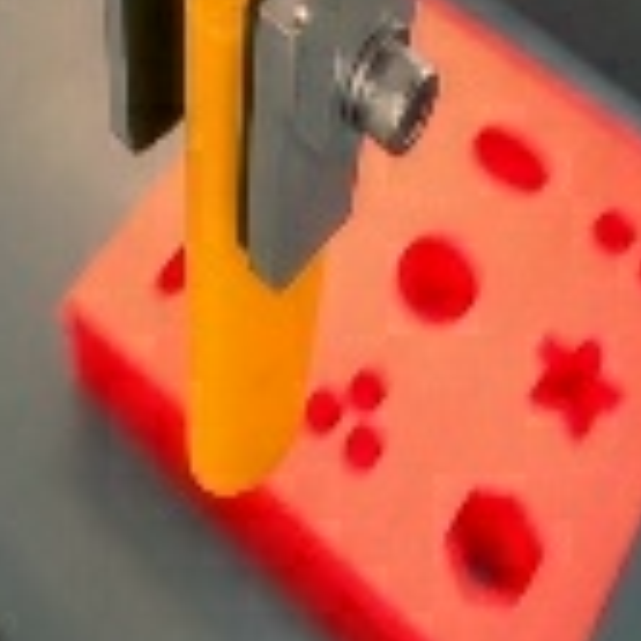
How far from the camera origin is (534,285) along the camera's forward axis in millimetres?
415

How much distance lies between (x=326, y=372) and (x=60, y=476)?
0.127 meters

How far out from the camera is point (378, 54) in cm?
11.4

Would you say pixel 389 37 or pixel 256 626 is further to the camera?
pixel 256 626

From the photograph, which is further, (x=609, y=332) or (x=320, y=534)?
(x=609, y=332)

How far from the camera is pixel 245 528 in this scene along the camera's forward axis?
386 mm

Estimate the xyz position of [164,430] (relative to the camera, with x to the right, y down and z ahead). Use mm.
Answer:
(-68, 36, 388)

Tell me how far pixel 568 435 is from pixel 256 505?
0.128 meters

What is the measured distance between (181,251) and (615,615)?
22.2 cm

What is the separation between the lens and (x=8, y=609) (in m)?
0.369

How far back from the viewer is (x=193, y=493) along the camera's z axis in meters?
0.402

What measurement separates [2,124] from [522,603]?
32.5 cm

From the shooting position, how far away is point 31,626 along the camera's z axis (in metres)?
0.368

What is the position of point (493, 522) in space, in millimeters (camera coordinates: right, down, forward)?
(69, 62, 379)

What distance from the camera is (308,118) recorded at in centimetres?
11.8

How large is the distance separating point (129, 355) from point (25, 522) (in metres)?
0.077

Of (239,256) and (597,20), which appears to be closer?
(239,256)

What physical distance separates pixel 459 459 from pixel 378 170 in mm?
116

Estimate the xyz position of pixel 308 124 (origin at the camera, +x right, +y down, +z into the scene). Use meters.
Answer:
(-0.002, -0.019, 0.119)

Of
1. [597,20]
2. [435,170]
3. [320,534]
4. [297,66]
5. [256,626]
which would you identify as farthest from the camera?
[597,20]

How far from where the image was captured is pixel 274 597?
38.9 cm

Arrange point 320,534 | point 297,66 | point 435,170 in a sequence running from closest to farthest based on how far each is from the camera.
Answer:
point 297,66 < point 320,534 < point 435,170

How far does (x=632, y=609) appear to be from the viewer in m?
0.410
